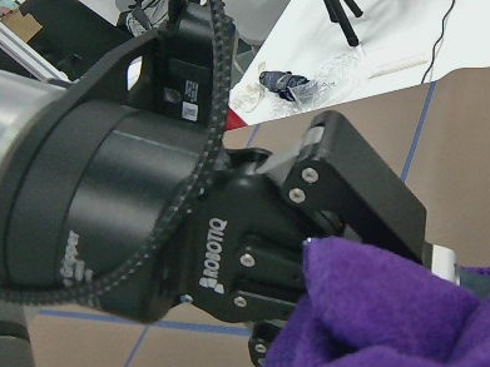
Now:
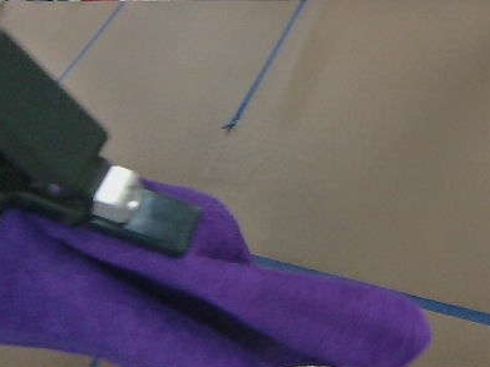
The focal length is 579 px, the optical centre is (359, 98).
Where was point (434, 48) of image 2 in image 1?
out of view
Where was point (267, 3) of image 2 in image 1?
[397, 92]
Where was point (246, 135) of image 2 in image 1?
hidden
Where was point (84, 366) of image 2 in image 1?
out of view
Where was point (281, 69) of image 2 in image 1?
[427, 150]
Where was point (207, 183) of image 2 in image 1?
hidden
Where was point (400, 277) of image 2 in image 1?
out of view
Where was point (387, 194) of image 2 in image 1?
out of view
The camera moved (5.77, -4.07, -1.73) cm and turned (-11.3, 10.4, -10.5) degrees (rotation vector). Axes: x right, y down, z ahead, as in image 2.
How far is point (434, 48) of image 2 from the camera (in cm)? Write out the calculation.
In image 1: out of view, so can't triangulate
Estimated depth ≈ 72.2 cm
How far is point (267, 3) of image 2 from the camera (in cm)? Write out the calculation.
In image 1: (397, 92)
Lens distortion: small
Without the rotation = (397, 92) rotated by (11.3, -10.4, 10.5) degrees = (303, -26)
Shift in x = 303 - 267 = 36 px
Pixels from centre = 303 - 359 = -56 px
Depth = (focal length * move right - pixels from centre * move ahead) / shift = (579 * 5.77 - (-56) * (-1.73)) / 36 = (3340.83 - 96.88) / 36 = 3243.95 / 36 = 90.1 cm
